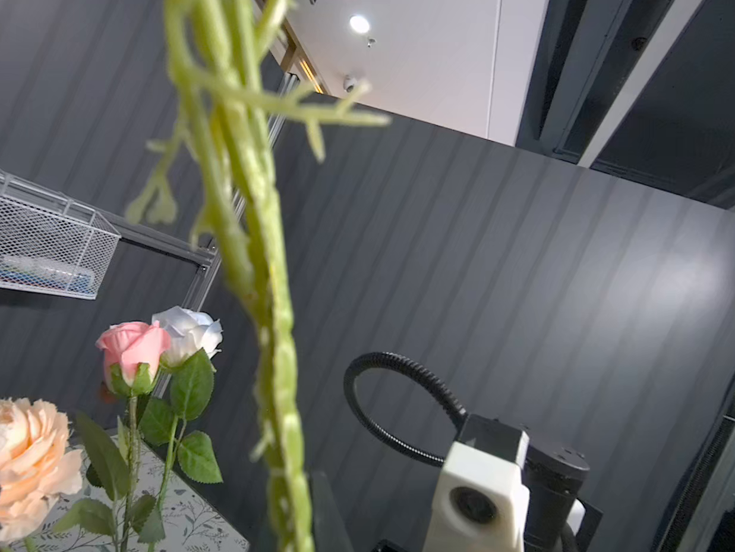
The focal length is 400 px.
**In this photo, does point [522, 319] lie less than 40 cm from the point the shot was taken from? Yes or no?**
no

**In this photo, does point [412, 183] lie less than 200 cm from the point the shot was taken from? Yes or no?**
yes

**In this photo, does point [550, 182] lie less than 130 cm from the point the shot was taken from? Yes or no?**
yes

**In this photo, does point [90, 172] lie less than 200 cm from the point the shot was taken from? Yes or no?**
yes

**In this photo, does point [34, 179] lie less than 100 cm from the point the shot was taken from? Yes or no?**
yes

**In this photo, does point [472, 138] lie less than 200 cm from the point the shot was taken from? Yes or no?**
yes

